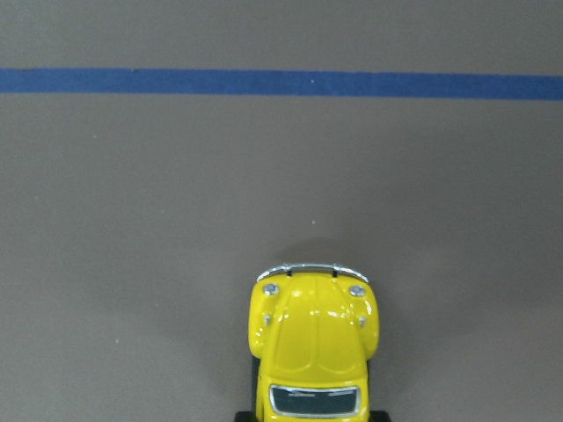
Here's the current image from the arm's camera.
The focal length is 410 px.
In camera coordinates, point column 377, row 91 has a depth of 0.168 metres.
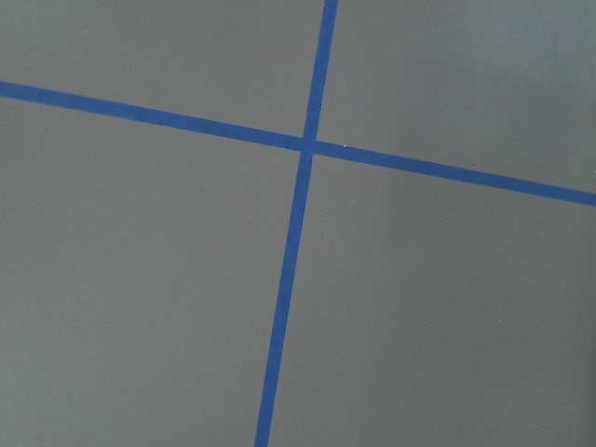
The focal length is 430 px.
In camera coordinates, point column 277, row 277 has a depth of 0.319 metres.
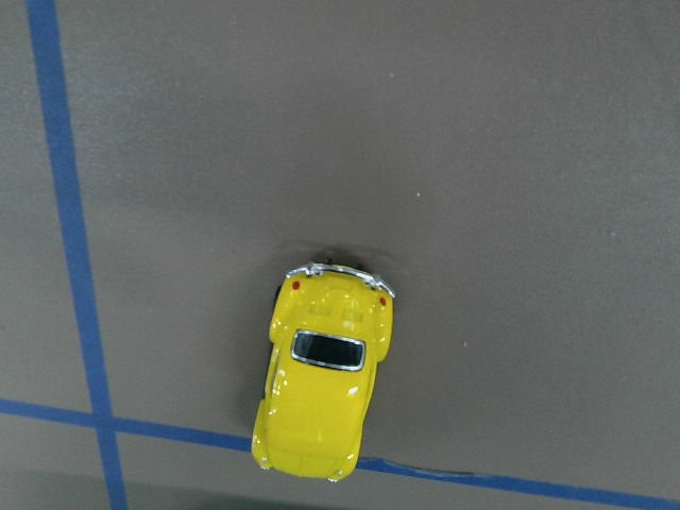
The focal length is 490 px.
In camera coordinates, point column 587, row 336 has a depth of 0.207 metres.
